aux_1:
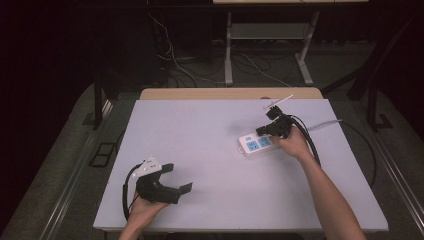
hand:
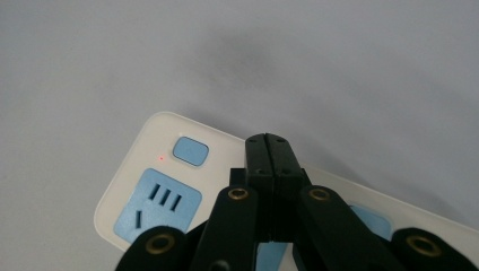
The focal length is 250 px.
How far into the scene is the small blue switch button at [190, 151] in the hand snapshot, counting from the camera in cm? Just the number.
12.2
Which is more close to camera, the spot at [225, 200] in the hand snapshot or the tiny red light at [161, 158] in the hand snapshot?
spot at [225, 200] in the hand snapshot
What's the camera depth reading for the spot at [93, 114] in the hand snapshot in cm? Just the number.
17.8
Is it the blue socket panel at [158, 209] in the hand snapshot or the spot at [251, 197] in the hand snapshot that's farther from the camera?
blue socket panel at [158, 209] in the hand snapshot
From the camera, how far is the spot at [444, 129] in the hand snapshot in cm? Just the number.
13.0
